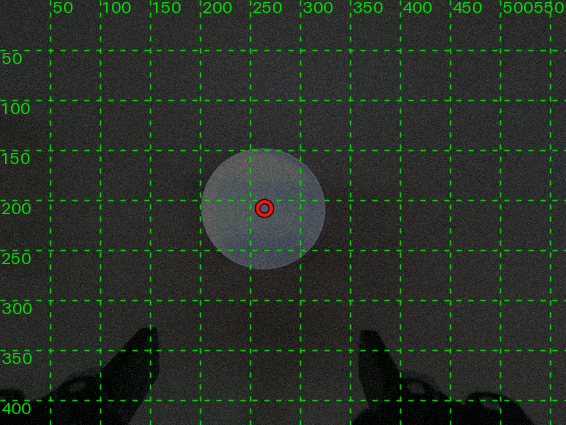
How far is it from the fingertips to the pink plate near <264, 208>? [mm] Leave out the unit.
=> 366
